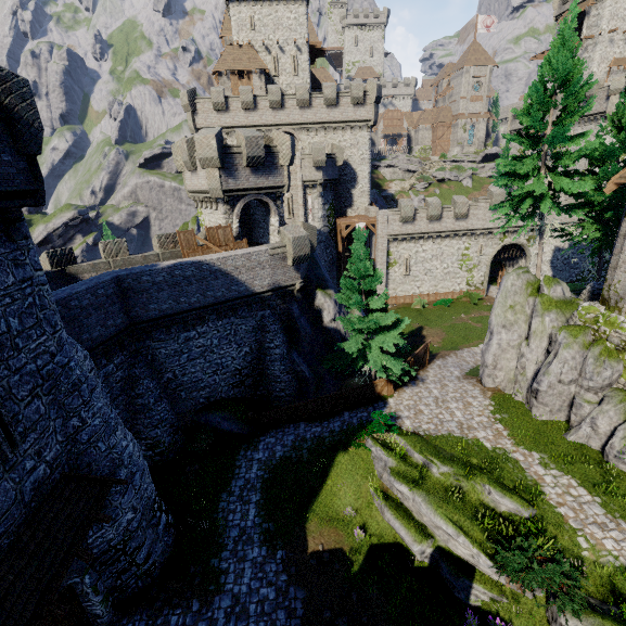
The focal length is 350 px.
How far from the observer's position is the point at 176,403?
20.6m

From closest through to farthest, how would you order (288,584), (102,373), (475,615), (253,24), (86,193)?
(475,615)
(288,584)
(102,373)
(253,24)
(86,193)

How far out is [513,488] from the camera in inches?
537

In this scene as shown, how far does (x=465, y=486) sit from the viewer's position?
13.7 metres

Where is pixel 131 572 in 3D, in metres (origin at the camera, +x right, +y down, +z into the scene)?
(-6.83, 9.78, 12.74)

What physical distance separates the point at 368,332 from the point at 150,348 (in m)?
12.6

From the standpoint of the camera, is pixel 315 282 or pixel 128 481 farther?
pixel 315 282

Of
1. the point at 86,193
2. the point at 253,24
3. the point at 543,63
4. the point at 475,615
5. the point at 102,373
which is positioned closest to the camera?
the point at 475,615

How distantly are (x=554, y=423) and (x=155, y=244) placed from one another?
24.2 metres

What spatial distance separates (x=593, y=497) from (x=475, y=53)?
83918mm

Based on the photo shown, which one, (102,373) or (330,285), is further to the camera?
(330,285)

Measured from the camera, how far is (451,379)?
23043mm

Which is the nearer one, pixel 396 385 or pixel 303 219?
pixel 396 385

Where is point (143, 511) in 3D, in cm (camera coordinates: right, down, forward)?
(-664, 780, 1333)

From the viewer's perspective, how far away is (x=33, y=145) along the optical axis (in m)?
9.53

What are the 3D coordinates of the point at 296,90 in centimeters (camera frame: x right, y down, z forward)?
(-175, -2371, 3783)

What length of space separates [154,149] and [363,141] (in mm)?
56177

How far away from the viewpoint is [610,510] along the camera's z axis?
12.5 metres

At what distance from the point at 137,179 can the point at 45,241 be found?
23.9 m

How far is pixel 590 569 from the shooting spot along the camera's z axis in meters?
10.4

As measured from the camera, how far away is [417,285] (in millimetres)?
41688

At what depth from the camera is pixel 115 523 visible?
1195 cm

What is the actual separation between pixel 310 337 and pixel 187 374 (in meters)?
8.36
